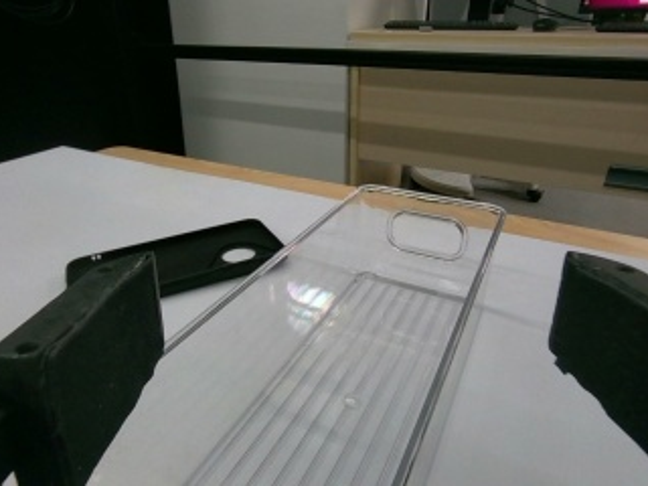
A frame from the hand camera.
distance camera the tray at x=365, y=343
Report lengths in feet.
0.9
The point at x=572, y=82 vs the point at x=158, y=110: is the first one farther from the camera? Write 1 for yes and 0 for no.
0
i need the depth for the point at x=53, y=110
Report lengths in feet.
4.5
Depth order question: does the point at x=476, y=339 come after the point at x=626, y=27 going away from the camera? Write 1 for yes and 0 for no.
0
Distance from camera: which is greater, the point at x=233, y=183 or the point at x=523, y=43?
point at x=523, y=43
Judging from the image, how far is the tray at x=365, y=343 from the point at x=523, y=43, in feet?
4.0
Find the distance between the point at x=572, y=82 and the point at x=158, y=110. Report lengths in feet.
4.3
